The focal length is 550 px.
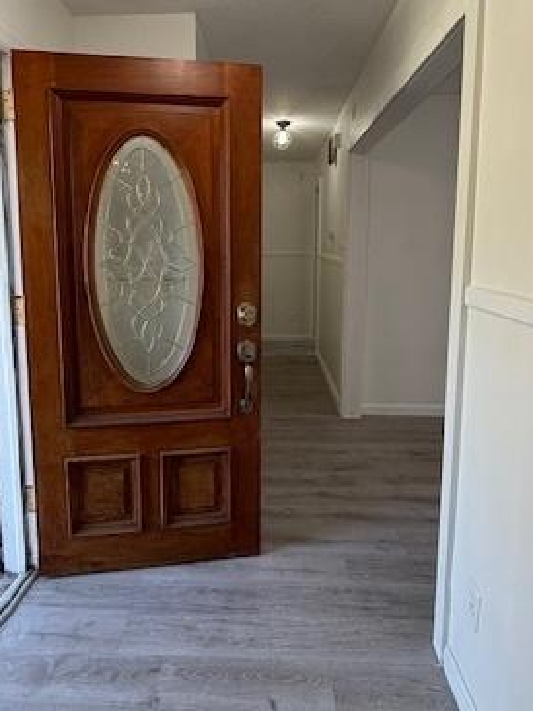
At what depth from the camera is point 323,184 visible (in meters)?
6.21

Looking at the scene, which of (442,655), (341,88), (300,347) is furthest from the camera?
(300,347)

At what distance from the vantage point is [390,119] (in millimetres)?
3067

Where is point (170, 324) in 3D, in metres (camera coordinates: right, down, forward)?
(-0.41, -0.14, 2.30)

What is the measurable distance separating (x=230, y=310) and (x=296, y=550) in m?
1.15

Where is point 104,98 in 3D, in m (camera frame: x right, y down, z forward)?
(-0.62, -0.99, 1.99)

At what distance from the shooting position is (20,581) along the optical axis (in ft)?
7.47

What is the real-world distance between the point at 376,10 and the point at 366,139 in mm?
1104

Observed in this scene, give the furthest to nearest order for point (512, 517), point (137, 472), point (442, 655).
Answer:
point (137, 472)
point (442, 655)
point (512, 517)

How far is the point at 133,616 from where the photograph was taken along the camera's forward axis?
2120 millimetres

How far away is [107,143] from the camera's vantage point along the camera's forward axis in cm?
203

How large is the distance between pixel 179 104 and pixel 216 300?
80 cm

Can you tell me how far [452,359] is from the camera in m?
1.80

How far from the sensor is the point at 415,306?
4.34 m

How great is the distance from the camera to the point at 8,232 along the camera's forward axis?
204 cm

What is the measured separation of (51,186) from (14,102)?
33cm

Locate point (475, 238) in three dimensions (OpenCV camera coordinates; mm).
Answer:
(617, -354, 1622)

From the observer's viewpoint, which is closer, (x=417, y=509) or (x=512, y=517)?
(x=512, y=517)

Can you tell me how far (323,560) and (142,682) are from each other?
37.6 inches

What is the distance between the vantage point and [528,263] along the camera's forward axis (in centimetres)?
130

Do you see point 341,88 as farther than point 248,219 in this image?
Yes

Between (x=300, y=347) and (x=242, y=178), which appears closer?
(x=242, y=178)

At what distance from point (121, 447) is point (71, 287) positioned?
69cm
